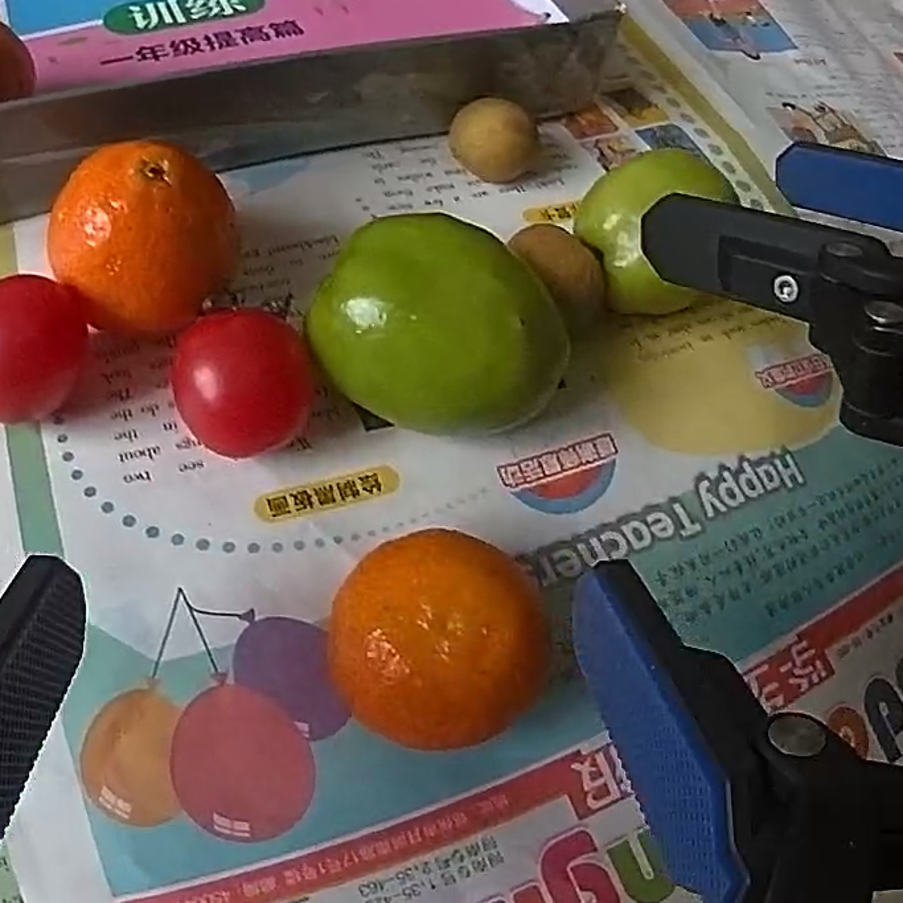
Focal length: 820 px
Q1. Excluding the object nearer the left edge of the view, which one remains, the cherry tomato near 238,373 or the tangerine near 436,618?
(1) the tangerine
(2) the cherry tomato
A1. (1) the tangerine

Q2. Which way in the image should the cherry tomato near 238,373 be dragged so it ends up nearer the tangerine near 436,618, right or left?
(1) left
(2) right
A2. (2) right

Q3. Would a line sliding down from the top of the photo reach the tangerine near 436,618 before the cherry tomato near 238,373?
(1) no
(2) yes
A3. (1) no

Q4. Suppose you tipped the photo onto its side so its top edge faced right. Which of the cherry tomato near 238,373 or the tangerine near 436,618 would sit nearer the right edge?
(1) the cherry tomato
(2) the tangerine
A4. (1) the cherry tomato

